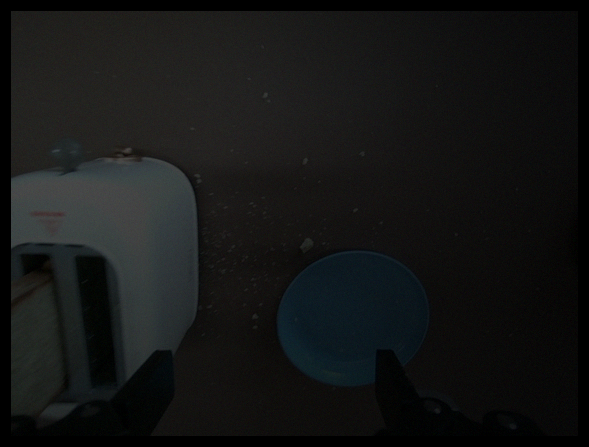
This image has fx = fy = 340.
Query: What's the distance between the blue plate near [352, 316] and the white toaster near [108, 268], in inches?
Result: 12.1
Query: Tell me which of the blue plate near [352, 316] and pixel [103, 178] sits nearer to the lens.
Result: pixel [103, 178]
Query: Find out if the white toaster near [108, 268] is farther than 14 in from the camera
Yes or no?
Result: No.
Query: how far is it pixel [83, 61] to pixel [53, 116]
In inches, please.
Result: 2.8
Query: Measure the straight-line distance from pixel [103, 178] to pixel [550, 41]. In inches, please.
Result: 19.0
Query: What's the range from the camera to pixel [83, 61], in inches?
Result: 14.6
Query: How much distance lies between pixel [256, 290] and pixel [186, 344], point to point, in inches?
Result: 5.0
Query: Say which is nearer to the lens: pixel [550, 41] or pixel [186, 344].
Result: pixel [550, 41]
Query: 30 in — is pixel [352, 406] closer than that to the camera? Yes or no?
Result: Yes.
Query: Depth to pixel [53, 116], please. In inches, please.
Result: 15.1
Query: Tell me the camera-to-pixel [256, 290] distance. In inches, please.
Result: 17.8
